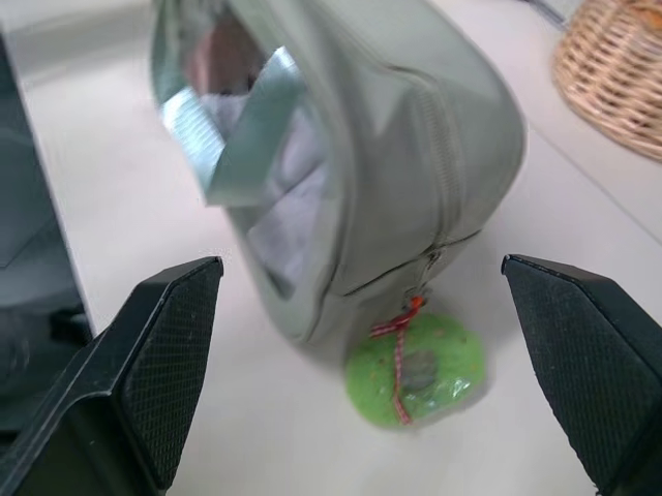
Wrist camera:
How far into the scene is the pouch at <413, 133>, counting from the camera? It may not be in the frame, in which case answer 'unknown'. about 139 mm
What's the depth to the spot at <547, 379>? about 83 mm
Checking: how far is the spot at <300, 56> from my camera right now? about 136 mm
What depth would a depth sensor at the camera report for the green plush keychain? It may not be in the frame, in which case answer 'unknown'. about 232 mm
